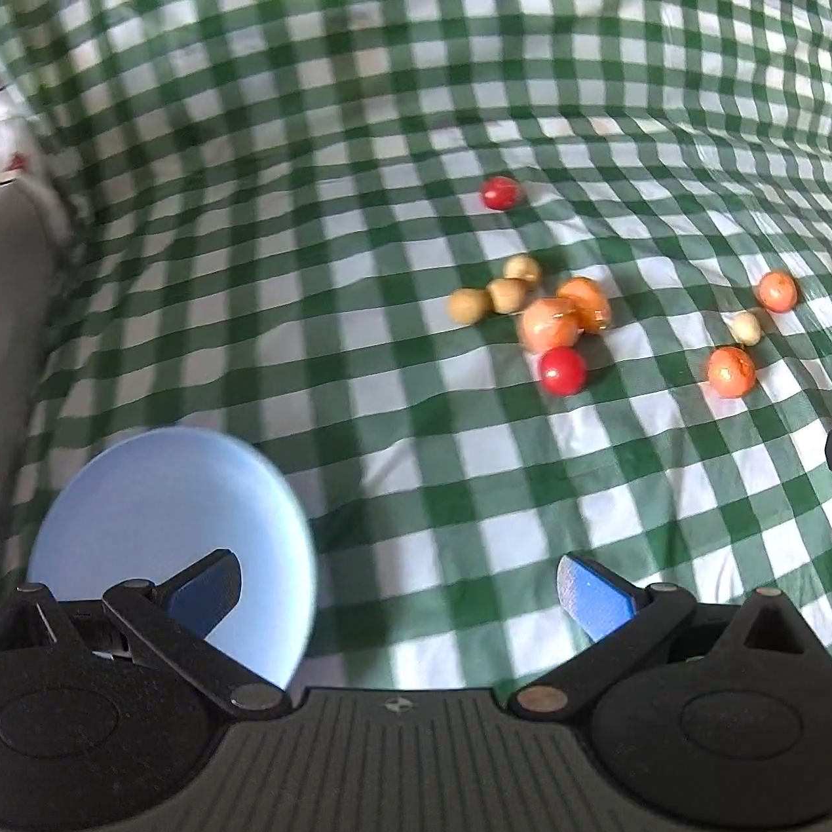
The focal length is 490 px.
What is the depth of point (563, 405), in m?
0.30
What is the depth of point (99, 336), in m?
0.35
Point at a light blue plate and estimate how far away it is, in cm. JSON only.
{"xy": [173, 495], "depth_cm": 27.6}
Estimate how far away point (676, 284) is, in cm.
33.2
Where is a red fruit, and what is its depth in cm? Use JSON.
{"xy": [563, 371], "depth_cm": 28.8}
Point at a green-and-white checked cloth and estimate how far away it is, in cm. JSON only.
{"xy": [272, 173], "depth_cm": 43.3}
